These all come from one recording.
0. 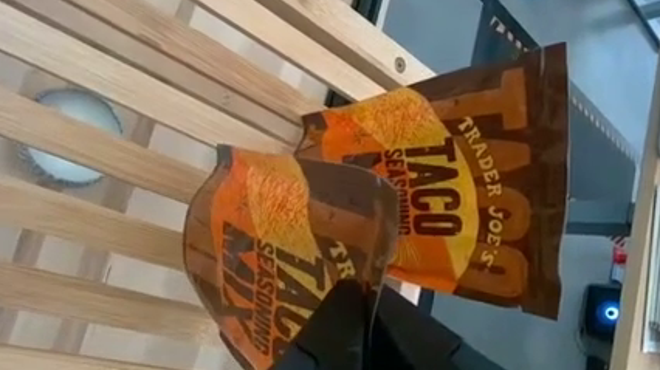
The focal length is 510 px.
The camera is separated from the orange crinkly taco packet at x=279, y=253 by 13 centimetres.
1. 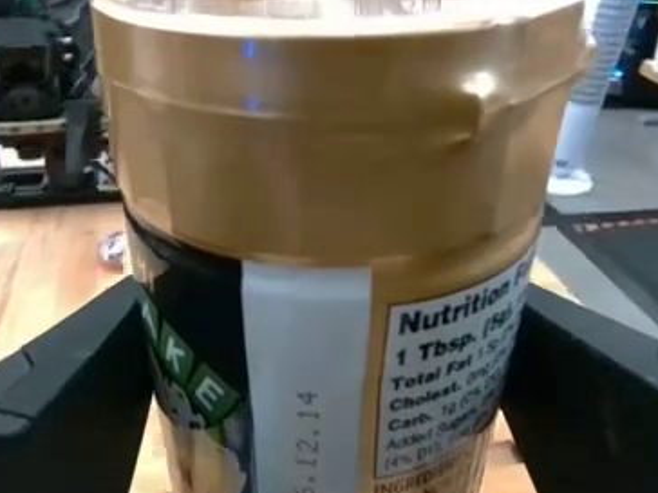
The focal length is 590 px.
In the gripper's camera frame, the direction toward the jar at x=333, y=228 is up.
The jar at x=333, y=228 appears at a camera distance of 6 centimetres.
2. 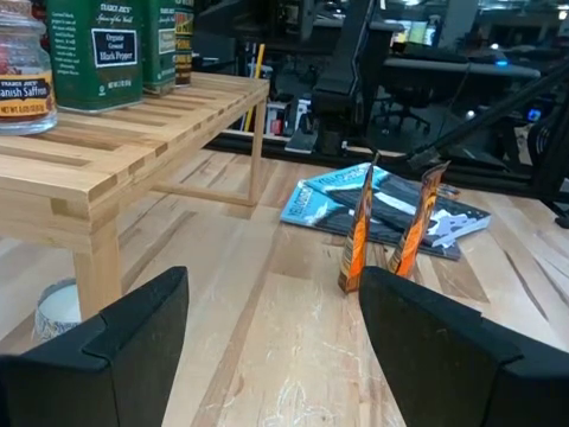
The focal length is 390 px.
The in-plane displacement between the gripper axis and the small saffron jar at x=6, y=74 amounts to 11 centimetres left and 6 centimetres up.
